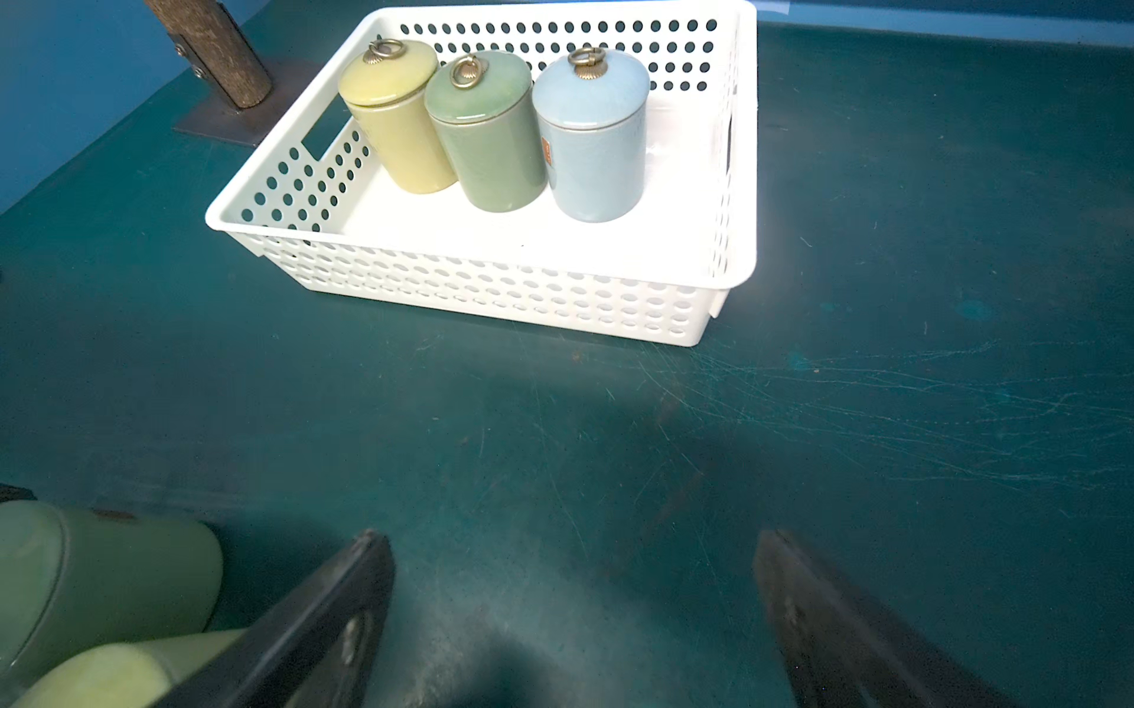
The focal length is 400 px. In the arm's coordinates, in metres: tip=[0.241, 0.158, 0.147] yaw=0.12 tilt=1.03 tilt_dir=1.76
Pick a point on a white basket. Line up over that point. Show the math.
White basket: pixel (635, 276)
Going straight down, the gripper lands at: (596, 588)
Gap right in the picture ≈ 0.028 m
Gap up in the picture ≈ 0.134 m
Picture right, in the arm's axes = (cos(yaw), sin(yaw)) = (cos(0.12), sin(0.12)) = (0.993, 0.120)
Picture up, in the arm's axes = (-sin(yaw), cos(yaw)) = (-0.120, 0.993)
Move = gap right * picture right + gap up * picture up = 0.028 * (0.993, 0.120) + 0.134 * (-0.120, 0.993) = (0.012, 0.136) m
Goal = tip + move = (0.241, 0.158) + (0.012, 0.136) = (0.253, 0.294) m
Distance to move = sqrt(0.012^2 + 0.136^2) = 0.137 m
Lined up before moving (within 0.02 m)? 0.137 >= 0.02, so no
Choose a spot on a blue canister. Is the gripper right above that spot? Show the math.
Blue canister: pixel (592, 89)
Going straight down, the gripper lands at: (596, 588)
Gap right in the picture ≈ 0.010 m
Gap up in the picture ≈ 0.264 m
Picture right, in the arm's axes = (cos(yaw), sin(yaw)) = (cos(0.12), sin(0.12)) = (0.993, 0.120)
Picture up, in the arm's axes = (-sin(yaw), cos(yaw)) = (-0.120, 0.993)
Move = gap right * picture right + gap up * picture up = 0.010 * (0.993, 0.120) + 0.264 * (-0.120, 0.993) = (-0.022, 0.263) m
Goal = tip + move = (0.241, 0.158) + (-0.022, 0.263) = (0.219, 0.421) m
Distance to move = sqrt((-0.022)^2 + 0.263^2) = 0.264 m
Lined up (within 0.02 m)? 0.264 >= 0.02, so no
